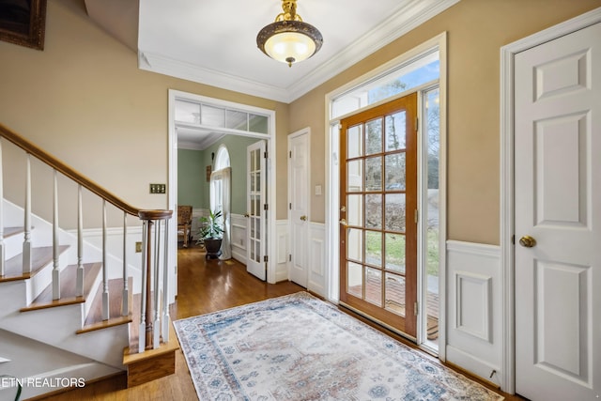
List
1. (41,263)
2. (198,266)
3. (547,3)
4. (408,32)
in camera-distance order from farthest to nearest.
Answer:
(198,266), (408,32), (41,263), (547,3)

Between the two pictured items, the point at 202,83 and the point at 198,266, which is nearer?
the point at 202,83

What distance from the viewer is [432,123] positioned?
2189 mm

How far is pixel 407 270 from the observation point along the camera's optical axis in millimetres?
2227

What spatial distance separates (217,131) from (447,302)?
2969mm

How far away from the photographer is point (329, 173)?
9.93 ft

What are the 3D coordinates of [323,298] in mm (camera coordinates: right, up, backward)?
(266, -1131, -3139)

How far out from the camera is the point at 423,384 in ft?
5.49

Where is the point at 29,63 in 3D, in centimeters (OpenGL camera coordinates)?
(-242, 123, -242)

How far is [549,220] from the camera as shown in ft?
4.86

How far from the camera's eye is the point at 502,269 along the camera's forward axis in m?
1.64

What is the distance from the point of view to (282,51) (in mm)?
2084

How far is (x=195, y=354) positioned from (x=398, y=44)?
2954 millimetres

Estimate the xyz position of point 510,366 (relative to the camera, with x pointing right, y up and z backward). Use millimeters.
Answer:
(1243, -985, -1605)

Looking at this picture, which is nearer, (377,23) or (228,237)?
(377,23)

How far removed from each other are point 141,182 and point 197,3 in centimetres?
179

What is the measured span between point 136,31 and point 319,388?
130 inches

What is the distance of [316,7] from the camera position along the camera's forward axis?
2146 millimetres

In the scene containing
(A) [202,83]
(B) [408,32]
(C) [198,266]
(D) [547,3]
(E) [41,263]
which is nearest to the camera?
(D) [547,3]

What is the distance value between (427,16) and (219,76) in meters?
2.28

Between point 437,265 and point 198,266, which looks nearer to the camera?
point 437,265

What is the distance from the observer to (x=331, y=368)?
72.3 inches

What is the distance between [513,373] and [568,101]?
61.1 inches
